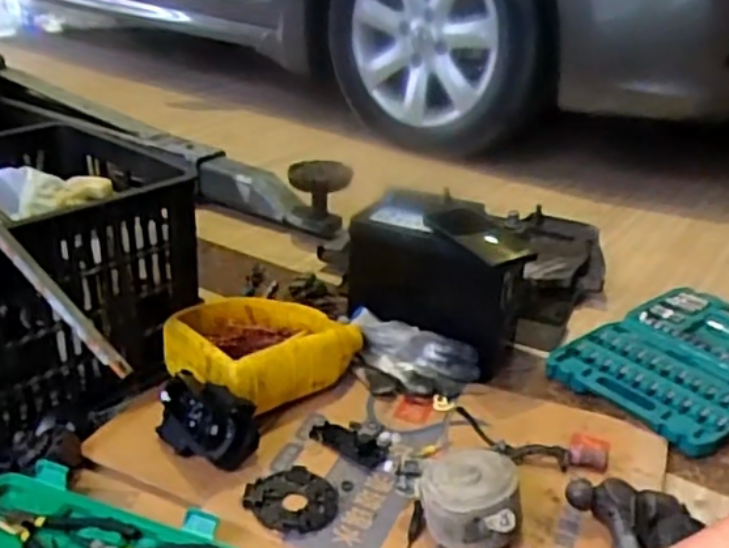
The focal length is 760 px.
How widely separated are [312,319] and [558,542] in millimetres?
423

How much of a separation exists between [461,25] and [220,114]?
0.784m

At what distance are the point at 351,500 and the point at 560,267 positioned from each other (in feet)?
2.175

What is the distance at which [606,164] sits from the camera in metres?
2.034

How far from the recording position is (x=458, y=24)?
6.024 feet

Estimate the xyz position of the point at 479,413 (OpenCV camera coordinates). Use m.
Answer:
(0.149, 0.182, 0.988)

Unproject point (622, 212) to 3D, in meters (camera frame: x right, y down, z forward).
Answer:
(0.604, -0.144, 1.785)

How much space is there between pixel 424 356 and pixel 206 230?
613mm

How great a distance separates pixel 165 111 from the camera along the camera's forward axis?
2.269 meters

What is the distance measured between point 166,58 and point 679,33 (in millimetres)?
1687

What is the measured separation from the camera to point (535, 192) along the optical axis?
1893 millimetres

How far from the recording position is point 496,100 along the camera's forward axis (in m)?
1.924

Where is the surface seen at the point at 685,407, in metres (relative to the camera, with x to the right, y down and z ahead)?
(0.432, 0.180, 1.027)

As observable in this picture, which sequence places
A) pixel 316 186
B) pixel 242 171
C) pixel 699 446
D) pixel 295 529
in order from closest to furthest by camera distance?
pixel 295 529 → pixel 699 446 → pixel 316 186 → pixel 242 171

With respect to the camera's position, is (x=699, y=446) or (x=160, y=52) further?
(x=160, y=52)

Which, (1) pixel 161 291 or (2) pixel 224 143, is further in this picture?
(2) pixel 224 143

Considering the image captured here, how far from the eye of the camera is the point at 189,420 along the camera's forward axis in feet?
2.743

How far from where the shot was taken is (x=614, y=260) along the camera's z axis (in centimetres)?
154.1

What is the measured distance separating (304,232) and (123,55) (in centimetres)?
153.9

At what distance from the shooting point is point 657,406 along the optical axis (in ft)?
3.359

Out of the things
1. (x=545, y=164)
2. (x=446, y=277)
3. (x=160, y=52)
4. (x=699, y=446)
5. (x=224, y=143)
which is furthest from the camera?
(x=160, y=52)

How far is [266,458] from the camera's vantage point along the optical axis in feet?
2.928

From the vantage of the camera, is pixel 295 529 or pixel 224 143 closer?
pixel 295 529
